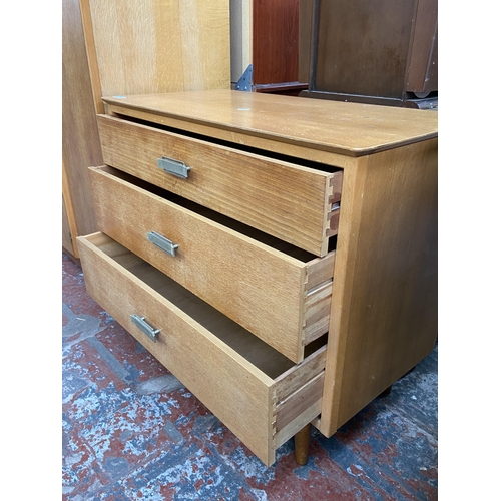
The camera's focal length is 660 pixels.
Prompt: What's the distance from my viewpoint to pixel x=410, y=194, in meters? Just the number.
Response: 1.32

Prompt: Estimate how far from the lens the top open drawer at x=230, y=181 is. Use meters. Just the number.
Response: 1.37

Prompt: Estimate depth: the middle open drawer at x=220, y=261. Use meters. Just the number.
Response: 1.41

